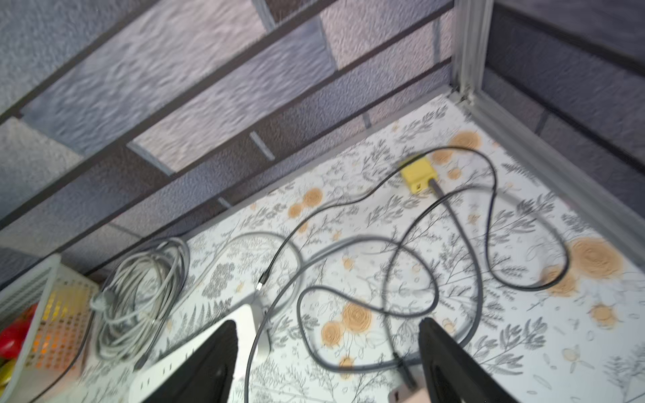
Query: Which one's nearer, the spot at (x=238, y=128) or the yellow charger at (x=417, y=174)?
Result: The yellow charger at (x=417, y=174).
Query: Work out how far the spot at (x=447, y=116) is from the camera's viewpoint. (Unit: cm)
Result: Roughly 38.6 cm.
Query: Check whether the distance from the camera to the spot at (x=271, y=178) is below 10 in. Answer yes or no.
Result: No.
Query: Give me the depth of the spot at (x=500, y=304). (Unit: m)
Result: Roughly 0.246 m.
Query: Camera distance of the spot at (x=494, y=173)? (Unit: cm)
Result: Roughly 31.1 cm.
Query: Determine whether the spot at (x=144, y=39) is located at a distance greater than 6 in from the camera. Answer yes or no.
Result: Yes.
